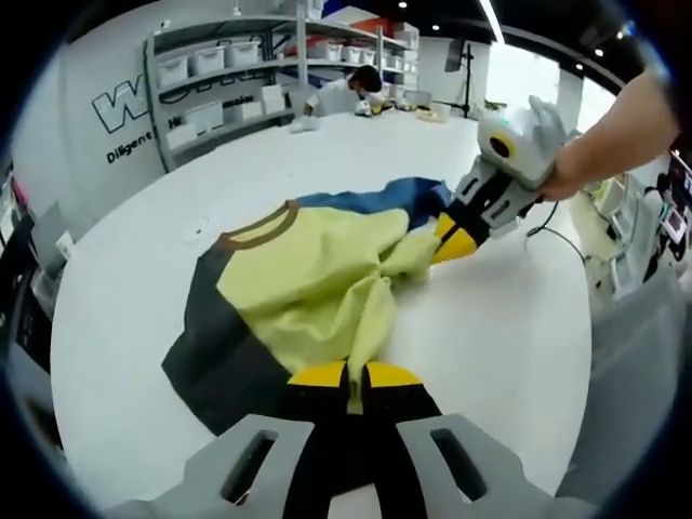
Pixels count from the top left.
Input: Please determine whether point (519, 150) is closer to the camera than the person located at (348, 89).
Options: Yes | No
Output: Yes
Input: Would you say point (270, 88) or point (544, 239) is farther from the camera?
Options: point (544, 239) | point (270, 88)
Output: point (270, 88)
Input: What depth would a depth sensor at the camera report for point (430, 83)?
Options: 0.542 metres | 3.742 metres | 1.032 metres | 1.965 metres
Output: 3.742 metres
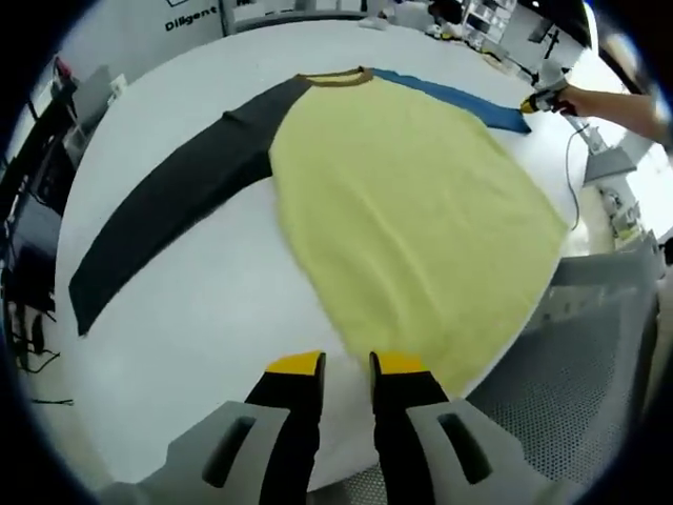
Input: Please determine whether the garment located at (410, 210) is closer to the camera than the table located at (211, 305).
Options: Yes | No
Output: No
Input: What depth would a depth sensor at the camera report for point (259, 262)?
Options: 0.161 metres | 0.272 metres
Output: 0.161 metres
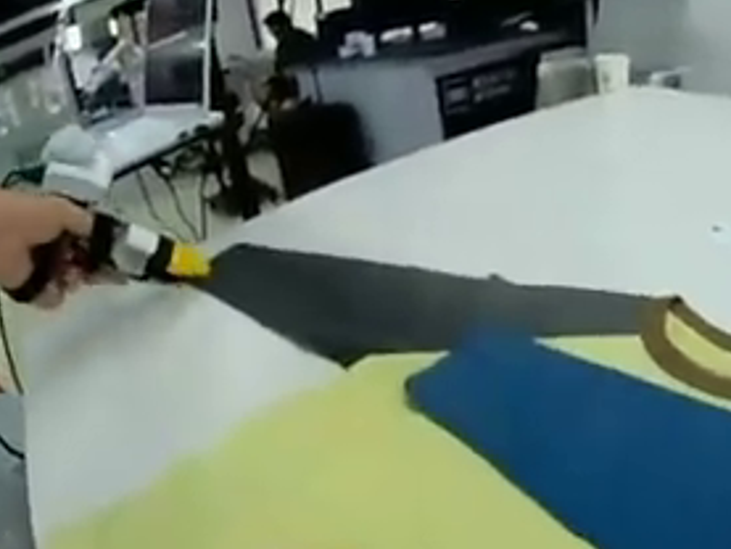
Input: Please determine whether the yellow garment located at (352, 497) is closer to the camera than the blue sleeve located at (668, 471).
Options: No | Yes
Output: No
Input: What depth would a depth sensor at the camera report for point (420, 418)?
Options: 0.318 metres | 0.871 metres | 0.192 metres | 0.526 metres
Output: 0.318 metres
